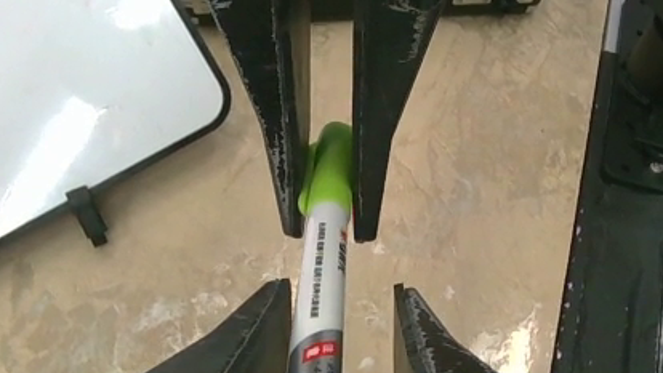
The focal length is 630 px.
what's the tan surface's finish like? mottled, patchy and a bit shiny
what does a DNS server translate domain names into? IP addresses
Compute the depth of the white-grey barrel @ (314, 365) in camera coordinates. 114 millimeters
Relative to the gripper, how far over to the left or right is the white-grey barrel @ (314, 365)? 3 millimeters left
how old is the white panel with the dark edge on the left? Can't tell its age from a photo.
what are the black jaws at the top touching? They're on the green end of a white pen-like marker.
